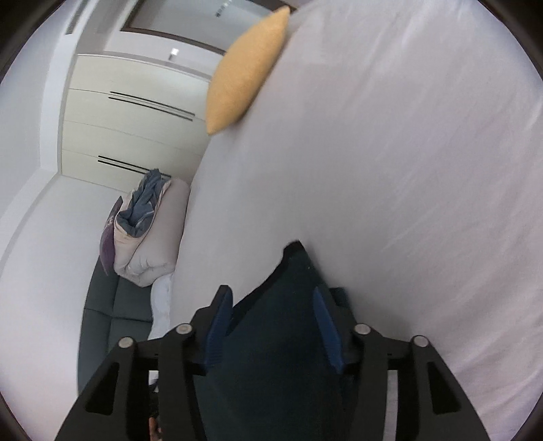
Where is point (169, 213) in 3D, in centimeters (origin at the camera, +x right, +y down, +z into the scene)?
(-63.3, -12.3, 117.3)

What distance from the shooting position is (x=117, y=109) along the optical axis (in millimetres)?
1467

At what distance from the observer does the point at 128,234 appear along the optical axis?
0.975 metres

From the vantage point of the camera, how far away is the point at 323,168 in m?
0.181

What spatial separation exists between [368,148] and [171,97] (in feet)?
7.927

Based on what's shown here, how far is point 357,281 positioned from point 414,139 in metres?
0.100

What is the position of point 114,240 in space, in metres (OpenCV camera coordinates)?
(-0.951, 0.043, 1.000)

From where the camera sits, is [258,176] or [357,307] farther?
[258,176]

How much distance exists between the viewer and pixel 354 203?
0.141m

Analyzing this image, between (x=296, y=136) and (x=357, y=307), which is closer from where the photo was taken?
(x=357, y=307)

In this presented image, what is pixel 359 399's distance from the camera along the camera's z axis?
4.3cm

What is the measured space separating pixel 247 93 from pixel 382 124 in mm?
496

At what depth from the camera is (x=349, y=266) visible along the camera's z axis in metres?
0.133

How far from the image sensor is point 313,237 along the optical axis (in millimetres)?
173

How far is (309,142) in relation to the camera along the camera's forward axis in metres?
0.213

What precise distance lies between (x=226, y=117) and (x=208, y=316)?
577mm

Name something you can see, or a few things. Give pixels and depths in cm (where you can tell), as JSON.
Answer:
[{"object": "dark green garment", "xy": [282, 339]}, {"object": "yellow cushion", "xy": [244, 68]}, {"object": "white bed", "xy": [407, 153], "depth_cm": 10.6}]

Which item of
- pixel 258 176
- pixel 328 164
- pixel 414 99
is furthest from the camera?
pixel 258 176
